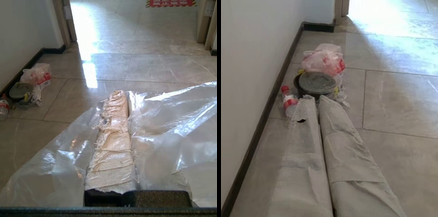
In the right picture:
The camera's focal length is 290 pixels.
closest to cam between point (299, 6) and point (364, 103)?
point (364, 103)
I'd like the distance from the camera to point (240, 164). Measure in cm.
88.7
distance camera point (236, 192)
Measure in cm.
84.2
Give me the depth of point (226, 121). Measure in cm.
74.0
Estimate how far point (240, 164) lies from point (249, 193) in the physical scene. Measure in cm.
9.5
